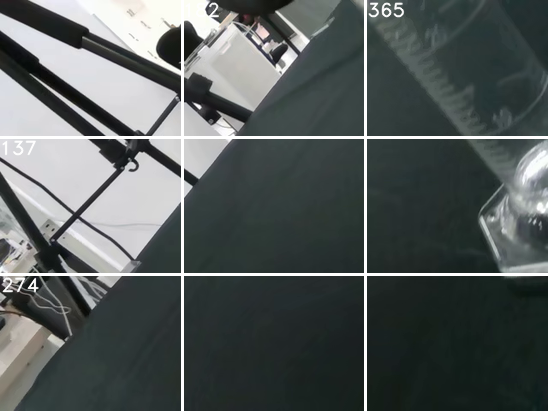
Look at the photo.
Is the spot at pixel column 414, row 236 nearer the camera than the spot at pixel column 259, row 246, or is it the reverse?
spot at pixel column 414, row 236
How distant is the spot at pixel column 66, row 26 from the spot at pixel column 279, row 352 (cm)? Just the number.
62.4
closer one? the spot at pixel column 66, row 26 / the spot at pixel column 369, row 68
spot at pixel column 369, row 68
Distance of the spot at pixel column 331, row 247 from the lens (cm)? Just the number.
26.8
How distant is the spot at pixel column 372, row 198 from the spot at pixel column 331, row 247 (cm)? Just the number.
3.3
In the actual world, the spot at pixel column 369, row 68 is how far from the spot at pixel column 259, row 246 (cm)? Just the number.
19.2
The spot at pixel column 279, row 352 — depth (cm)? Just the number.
23.5
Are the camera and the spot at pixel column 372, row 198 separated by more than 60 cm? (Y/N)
N
